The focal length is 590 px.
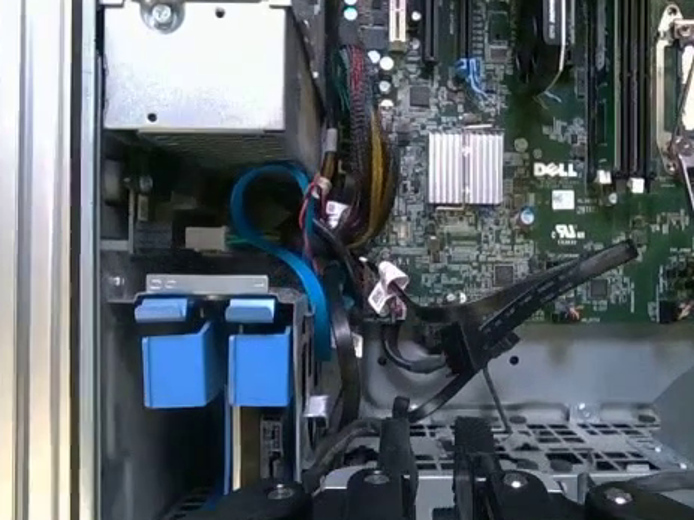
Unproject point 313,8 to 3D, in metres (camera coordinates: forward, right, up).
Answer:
(0.271, -0.015, 0.115)

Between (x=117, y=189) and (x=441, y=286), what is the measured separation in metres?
0.19

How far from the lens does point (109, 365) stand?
0.22 metres

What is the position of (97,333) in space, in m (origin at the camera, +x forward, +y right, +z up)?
(0.210, -0.086, -0.026)

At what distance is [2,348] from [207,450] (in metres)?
0.15

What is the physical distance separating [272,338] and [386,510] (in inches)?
4.67

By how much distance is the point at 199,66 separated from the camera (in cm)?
20.6

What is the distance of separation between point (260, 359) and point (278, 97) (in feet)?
0.30

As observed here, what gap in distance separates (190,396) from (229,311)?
0.115 ft

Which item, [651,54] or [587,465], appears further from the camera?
[651,54]

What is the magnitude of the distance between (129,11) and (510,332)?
0.24 m

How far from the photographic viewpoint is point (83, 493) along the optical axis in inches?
8.08

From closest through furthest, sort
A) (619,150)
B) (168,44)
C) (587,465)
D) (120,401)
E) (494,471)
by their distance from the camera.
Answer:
(494,471)
(168,44)
(120,401)
(587,465)
(619,150)

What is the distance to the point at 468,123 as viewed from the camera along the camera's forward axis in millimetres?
344

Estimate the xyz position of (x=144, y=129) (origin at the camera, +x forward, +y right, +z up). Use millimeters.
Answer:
(207, -69, 45)

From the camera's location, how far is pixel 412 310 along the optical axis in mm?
345

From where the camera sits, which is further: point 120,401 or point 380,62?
point 380,62

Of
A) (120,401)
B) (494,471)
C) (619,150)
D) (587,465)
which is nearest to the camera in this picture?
(494,471)

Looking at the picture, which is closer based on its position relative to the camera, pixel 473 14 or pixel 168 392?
pixel 168 392

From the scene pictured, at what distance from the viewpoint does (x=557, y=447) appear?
307 millimetres

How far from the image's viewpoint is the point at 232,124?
0.20 meters

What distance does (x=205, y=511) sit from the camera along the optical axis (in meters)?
0.10

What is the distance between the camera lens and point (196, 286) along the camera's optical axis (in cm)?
21.7
